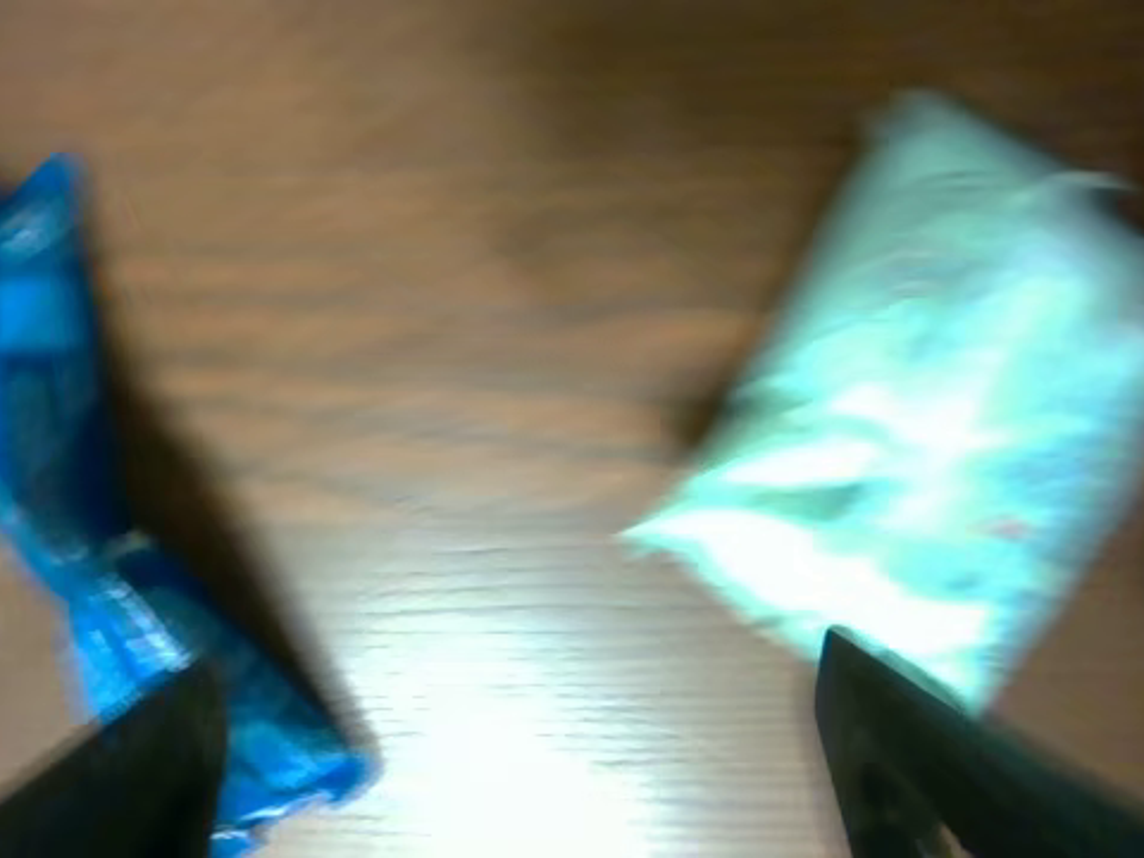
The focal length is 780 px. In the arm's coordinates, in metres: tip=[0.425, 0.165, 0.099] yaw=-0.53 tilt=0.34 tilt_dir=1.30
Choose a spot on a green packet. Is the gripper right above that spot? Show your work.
Green packet: pixel (897, 501)
Spot straight below the gripper: (541, 518)
Offset right in the picture: about 0.080 m
Offset up in the picture: about 0.011 m
Picture right, in the arm's axes = (cos(yaw), sin(yaw)) = (cos(-0.53), sin(-0.53)) = (0.863, -0.506)
Picture up, in the arm's axes = (-sin(yaw), cos(yaw)) = (0.506, 0.863)
Move = offset right * picture right + offset up * picture up = 0.080 * (0.863, -0.506) + 0.011 * (0.506, 0.863) = (0.075, -0.031) m
Goal = tip + move = (0.425, 0.165) + (0.075, -0.031) = (0.500, 0.134) m
Distance to move = sqrt(0.075^2 + (-0.031)^2) = 0.081 m
Lined up (within 0.02 m)? 0.081 >= 0.02, so no
